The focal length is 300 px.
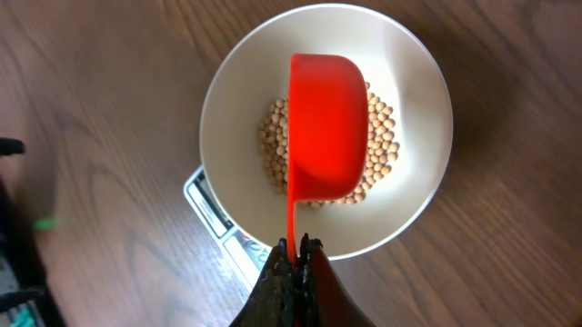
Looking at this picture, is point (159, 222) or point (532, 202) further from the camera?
point (159, 222)

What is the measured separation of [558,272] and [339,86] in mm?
259

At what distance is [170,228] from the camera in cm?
34.6

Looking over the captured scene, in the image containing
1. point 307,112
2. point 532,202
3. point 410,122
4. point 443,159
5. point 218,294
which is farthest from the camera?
point 218,294

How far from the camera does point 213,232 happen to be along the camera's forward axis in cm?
31.0

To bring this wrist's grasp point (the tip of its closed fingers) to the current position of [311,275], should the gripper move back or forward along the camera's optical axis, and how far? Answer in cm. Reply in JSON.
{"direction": "back", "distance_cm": 2.6}

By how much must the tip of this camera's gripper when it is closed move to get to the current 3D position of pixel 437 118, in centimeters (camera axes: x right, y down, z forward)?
(8.9, -6.1, 7.9)

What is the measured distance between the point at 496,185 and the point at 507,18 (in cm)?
14.1

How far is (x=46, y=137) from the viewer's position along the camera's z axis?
423 millimetres

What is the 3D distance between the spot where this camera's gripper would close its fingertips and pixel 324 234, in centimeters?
12.0

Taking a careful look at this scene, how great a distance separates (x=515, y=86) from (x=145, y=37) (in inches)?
15.69

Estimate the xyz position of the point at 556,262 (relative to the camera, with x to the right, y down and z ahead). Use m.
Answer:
(0.209, 0.079, 0.228)

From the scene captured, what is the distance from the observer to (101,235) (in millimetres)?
382

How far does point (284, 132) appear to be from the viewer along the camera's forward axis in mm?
252

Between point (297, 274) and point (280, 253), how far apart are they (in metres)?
0.013

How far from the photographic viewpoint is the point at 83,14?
1.337 feet

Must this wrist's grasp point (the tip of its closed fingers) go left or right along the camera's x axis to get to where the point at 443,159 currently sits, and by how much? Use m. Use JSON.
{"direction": "right", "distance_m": 0.086}

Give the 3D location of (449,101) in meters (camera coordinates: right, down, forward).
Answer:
(0.090, -0.034, 0.164)

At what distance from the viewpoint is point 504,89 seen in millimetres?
244

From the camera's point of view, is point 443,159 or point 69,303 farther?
point 69,303

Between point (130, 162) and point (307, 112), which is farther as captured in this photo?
point (130, 162)

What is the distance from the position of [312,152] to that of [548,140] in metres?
0.248

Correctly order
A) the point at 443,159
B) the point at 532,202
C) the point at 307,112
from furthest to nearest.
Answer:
the point at 532,202, the point at 443,159, the point at 307,112

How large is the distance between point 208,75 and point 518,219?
1.076 ft

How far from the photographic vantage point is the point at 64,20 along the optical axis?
0.420 m

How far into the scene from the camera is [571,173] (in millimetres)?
227

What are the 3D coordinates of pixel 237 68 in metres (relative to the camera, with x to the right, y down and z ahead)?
(-0.037, -0.069, 0.219)
